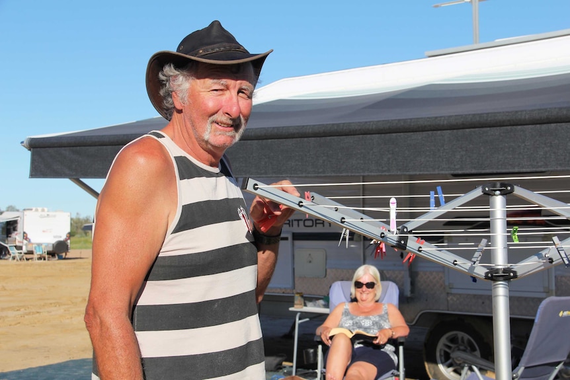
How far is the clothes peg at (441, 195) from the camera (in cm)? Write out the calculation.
Endpoints: (438, 185), (443, 205)
Actual span ≈ 7.2 cm
Apparent span = √((443 - 438)² + (205 - 185)²) = 21 px
Focal length ≈ 640 px
Distance = focal length · actual span / apparent span = 640 · 7.2 / 21 = 219.4 cm
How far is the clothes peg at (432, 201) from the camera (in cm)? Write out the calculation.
Endpoints: (432, 190), (432, 209)
Actual span ≈ 6.6 cm
Apparent span = 209 - 190 = 19 px
Distance = focal length · actual span / apparent span = 640 · 6.6 / 19 = 222.3 cm
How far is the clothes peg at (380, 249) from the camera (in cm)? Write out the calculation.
Endpoints: (381, 241), (381, 259)
Actual span ≈ 5.8 cm
Apparent span = 259 - 241 = 18 px
Distance = focal length · actual span / apparent span = 640 · 5.8 / 18 = 206.2 cm
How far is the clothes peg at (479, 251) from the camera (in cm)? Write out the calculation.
Endpoints: (484, 238), (473, 264)
Actual span ≈ 9.6 cm
Apparent span = √((484 - 473)² + (264 - 238)²) = 28 px
Distance = focal length · actual span / apparent span = 640 · 9.6 / 28 = 219.4 cm
